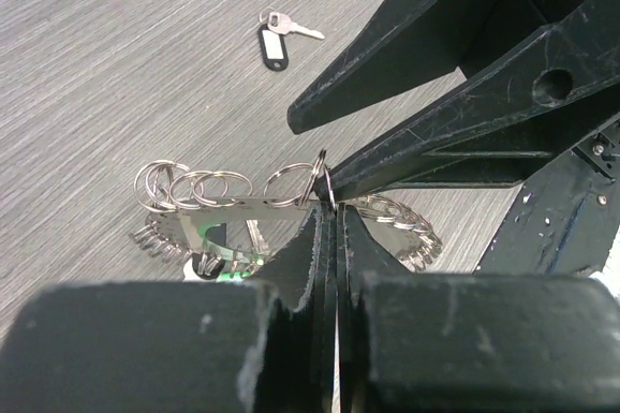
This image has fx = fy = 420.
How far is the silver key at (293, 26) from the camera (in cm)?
37.7
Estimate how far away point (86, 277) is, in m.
0.26
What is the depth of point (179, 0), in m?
0.36
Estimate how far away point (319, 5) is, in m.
0.40
